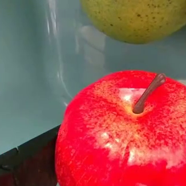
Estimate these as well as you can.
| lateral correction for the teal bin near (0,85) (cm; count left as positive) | 9 |
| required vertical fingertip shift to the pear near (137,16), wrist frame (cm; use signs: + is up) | 6 |
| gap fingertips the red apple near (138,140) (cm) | 4 |
